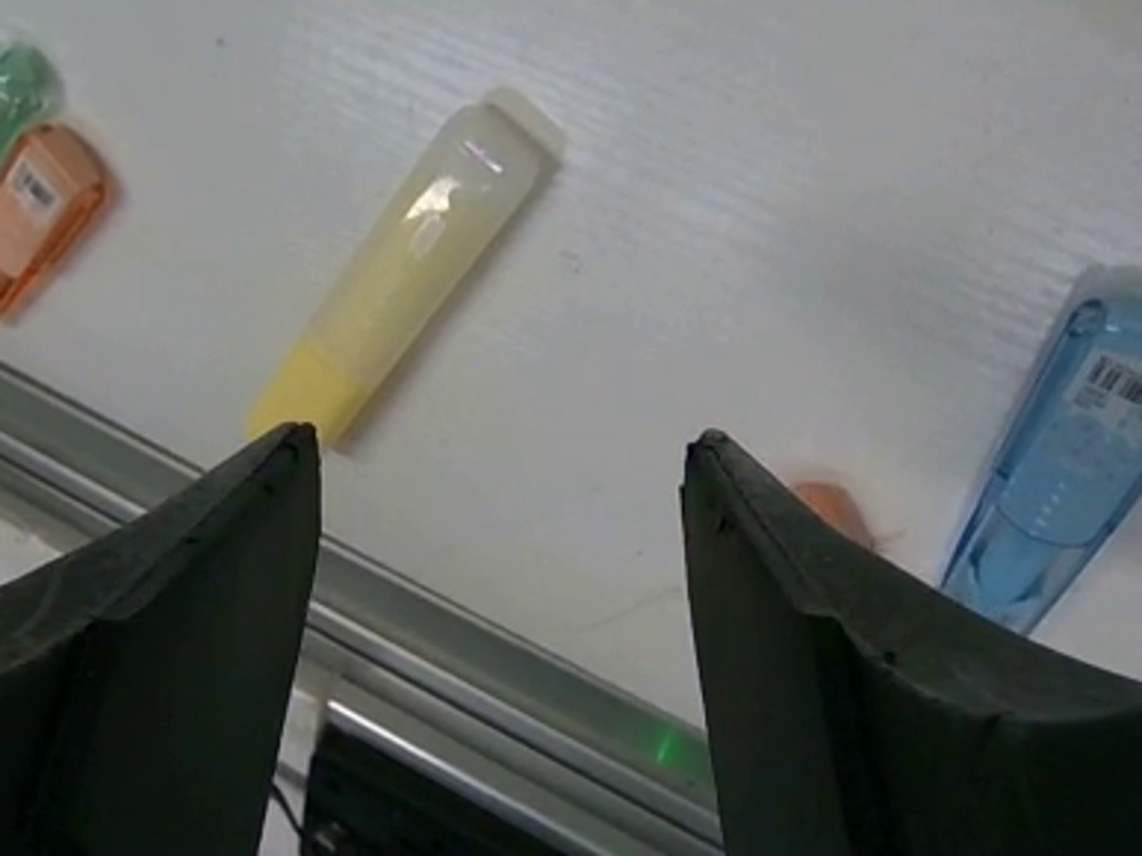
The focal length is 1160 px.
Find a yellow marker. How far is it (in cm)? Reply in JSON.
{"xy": [494, 152], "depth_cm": 25.2}
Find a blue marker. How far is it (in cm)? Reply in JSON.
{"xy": [1128, 370], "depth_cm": 20.4}
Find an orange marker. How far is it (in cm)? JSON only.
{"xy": [48, 196], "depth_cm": 30.7}
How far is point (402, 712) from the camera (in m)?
0.364
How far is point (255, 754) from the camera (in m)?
0.118
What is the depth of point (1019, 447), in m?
0.222
